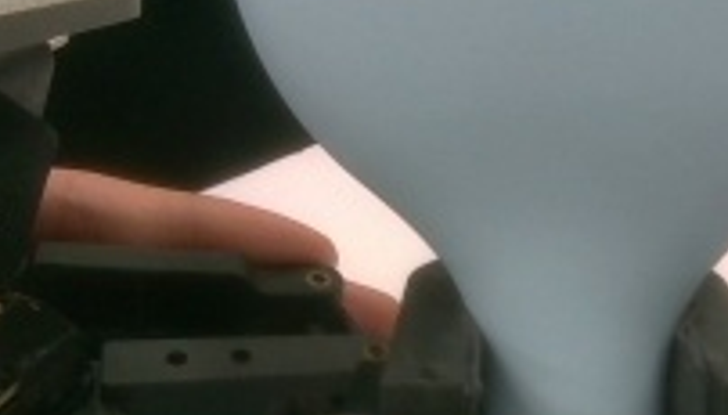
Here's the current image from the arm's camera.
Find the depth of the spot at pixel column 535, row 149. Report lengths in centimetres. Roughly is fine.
The z-distance from the camera to the spot at pixel column 535, row 149 is 7 cm.

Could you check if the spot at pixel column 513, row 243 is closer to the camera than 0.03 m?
Nope.

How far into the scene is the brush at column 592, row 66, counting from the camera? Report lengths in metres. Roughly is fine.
The distance between the lens and the brush at column 592, row 66 is 0.07 m.

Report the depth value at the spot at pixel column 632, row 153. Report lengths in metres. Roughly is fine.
The spot at pixel column 632, row 153 sits 0.07 m from the camera.

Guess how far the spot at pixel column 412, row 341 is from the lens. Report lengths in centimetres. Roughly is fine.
From the lens, the spot at pixel column 412, row 341 is about 8 cm away.

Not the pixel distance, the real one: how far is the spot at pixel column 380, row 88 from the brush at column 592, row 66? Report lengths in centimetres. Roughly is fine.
The real-world distance between the spot at pixel column 380, row 88 and the brush at column 592, row 66 is approximately 2 cm.

